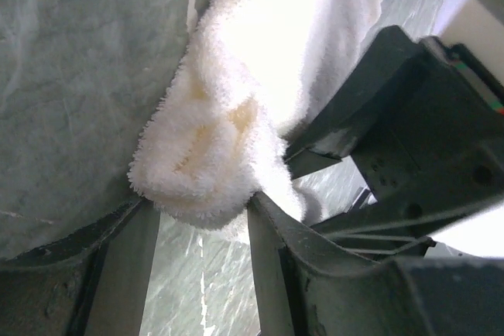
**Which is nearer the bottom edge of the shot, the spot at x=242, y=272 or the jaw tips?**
The spot at x=242, y=272 is closer to the bottom edge than the jaw tips.

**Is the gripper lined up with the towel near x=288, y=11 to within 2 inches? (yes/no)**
No.

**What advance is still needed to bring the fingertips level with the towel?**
2.6 inches more.

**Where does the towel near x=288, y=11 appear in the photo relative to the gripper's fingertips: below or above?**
In the photo, the towel near x=288, y=11 is above the gripper's fingertips.

